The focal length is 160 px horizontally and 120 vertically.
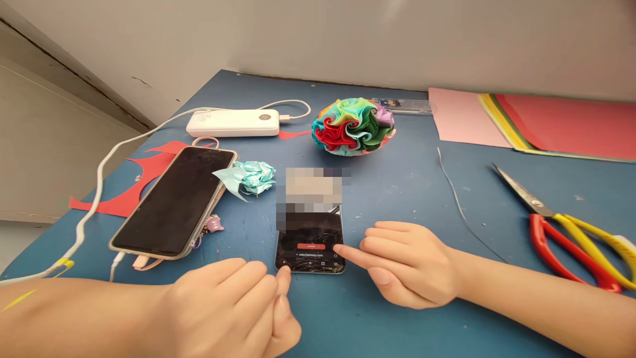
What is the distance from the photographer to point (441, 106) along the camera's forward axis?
0.37 m

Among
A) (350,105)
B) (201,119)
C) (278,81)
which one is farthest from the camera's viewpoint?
(278,81)

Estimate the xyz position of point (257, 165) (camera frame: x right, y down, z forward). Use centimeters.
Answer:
(-8.0, -2.3, 20.5)

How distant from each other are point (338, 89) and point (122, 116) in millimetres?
1016

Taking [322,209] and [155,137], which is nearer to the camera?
[322,209]

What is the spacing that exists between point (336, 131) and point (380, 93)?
1.016 ft

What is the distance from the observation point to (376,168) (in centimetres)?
26.6

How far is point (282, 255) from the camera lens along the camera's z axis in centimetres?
17.6

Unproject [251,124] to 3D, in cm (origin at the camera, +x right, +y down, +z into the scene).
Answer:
(-11.3, -12.2, 26.1)

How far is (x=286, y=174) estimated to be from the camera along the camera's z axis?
9.54 inches

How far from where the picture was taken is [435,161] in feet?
0.95

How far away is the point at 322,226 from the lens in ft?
0.65

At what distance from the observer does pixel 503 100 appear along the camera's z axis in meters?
0.40

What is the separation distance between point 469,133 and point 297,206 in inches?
14.57

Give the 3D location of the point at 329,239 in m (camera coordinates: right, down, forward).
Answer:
(0.012, 0.091, 0.190)

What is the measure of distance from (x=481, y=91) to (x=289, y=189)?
1.746 ft

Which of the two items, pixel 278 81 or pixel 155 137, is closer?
pixel 155 137

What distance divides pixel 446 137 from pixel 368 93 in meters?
0.22

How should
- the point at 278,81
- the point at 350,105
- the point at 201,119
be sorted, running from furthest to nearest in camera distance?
the point at 278,81
the point at 201,119
the point at 350,105

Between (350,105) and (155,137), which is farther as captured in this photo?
(155,137)

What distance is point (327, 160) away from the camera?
26.4 cm

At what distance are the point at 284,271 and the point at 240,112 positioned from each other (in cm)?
30.9

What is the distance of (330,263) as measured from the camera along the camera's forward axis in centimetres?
17.8
